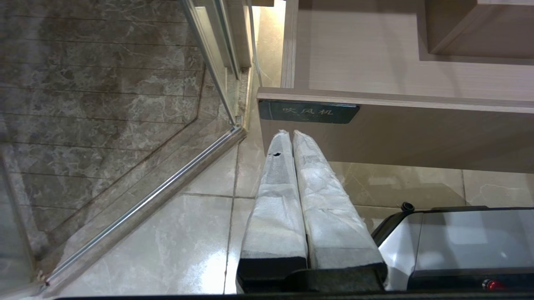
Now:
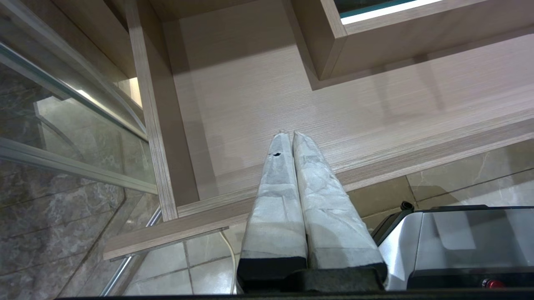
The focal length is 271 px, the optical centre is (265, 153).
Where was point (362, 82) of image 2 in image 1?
[468, 68]
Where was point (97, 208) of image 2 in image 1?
[171, 117]
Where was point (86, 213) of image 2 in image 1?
[160, 118]
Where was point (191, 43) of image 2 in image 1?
out of view
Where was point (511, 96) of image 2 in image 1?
out of view
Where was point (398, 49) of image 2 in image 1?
[521, 43]
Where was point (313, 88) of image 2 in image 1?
[420, 58]
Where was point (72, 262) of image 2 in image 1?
[137, 156]
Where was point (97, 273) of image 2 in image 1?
[156, 172]
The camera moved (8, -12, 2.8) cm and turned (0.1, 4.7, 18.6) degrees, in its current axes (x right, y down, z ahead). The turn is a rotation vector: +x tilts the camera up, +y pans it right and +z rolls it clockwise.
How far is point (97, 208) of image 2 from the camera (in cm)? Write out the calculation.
In image 1: (171, 117)
Lens distortion: small
With the camera's turn undone = (171, 117) rotated by (-0.1, -4.7, -18.6) degrees = (139, 153)
Shift in y = 153 − 208 = -55 px
Pixels from centre = 153 − 153 = 0 px
Depth = (focal length × move down − pixels from centre × move ahead) / shift = (271 × (-12) − 0 × 2.8) / (-55) = (-3252 − 0) / (-55) = -3252 / (-55) = 59.1 cm
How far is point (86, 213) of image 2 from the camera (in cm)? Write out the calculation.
In image 1: (160, 118)
Lens distortion: small
With the camera's turn undone = (160, 118) rotated by (-0.1, -4.7, -18.6) degrees = (128, 157)
Shift in y = 157 − 213 = -56 px
Pixels from centre = 157 − 153 = 4 px
Depth = (focal length × move down − pixels from centre × move ahead) / shift = (271 × (-12) − 4 × 2.8) / (-56) = (-3252 − 11.2) / (-56) = -3263.2 / (-56) = 58.3 cm
